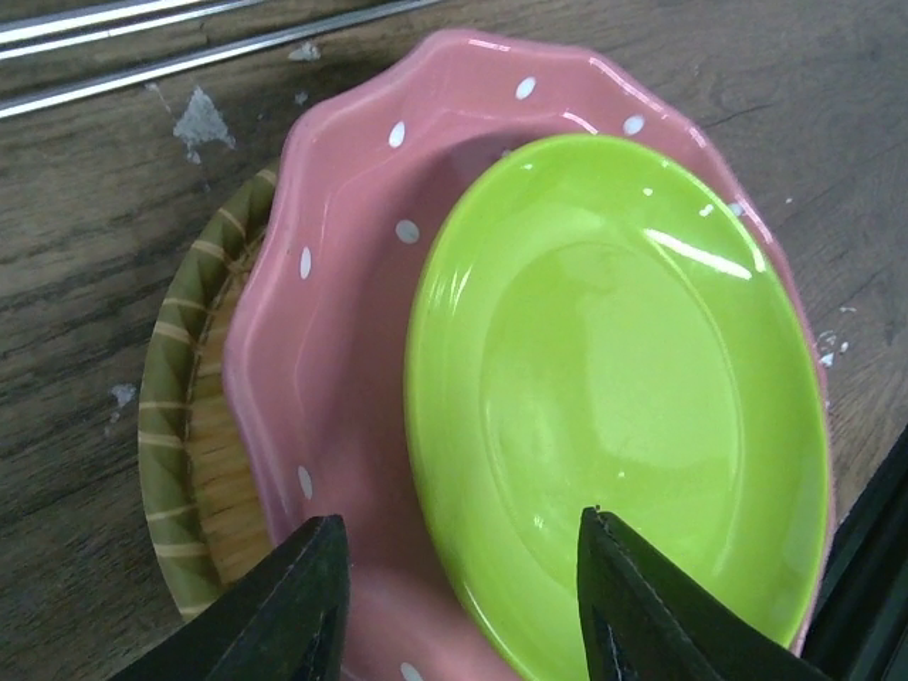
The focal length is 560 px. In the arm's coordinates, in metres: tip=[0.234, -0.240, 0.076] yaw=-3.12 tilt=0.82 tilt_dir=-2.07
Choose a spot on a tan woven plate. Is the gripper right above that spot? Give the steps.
Tan woven plate: pixel (186, 440)
Where the gripper would land: (433, 542)
Offset right in the picture ≈ -0.043 m
Offset up in the picture ≈ 0.020 m
Picture right, in the arm's axes = (cos(yaw), sin(yaw)) = (cos(-3.12), sin(-3.12)) = (-1.000, -0.022)
Picture up, in the arm's axes = (-sin(yaw), cos(yaw)) = (0.022, -1.000)
Move = offset right · picture right + offset up · picture up = -0.043 · (-1.000, -0.022) + 0.020 · (0.022, -1.000) = (0.043, -0.019) m
New position = tip + move = (0.234, -0.240) + (0.043, -0.019) = (0.277, -0.259) m
Distance to move = √(0.043² + (-0.019)²) = 0.047 m
Lined up (within 0.02 m)? 0.047 ≥ 0.02, so no
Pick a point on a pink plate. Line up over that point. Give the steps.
Pink plate: pixel (353, 240)
Where the gripper would land: (433, 542)
Offset right in the picture ≈ -0.014 m
Offset up in the picture ≈ 0.064 m
Picture right, in the arm's axes = (cos(yaw), sin(yaw)) = (cos(-3.12), sin(-3.12)) = (-1.000, -0.022)
Picture up, in the arm's axes = (-sin(yaw), cos(yaw)) = (0.022, -1.000)
Move = offset right · picture right + offset up · picture up = -0.014 · (-1.000, -0.022) + 0.064 · (0.022, -1.000) = (0.015, -0.064) m
New position = tip + move = (0.234, -0.240) + (0.015, -0.064) = (0.249, -0.304) m
Distance to move = √(0.015² + (-0.064)²) = 0.066 m
Already lined up (within 0.02 m)? 0.066 ≥ 0.02, so no
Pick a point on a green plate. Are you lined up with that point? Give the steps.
Green plate: pixel (624, 397)
Where the gripper would land: (433, 542)
Offset right in the picture ≈ 0.069 m
Offset up in the picture ≈ 0.035 m
Picture right, in the arm's axes = (cos(yaw), sin(yaw)) = (cos(-3.12), sin(-3.12)) = (-1.000, -0.022)
Picture up, in the arm's axes = (-sin(yaw), cos(yaw)) = (0.022, -1.000)
Move = offset right · picture right + offset up · picture up = 0.069 · (-1.000, -0.022) + 0.035 · (0.022, -1.000) = (-0.068, -0.037) m
New position = tip + move = (0.234, -0.240) + (-0.068, -0.037) = (0.166, -0.277) m
Distance to move = √((-0.068)² + (-0.037)²) = 0.077 m
Lined up (within 0.02 m)? 0.077 ≥ 0.02, so no
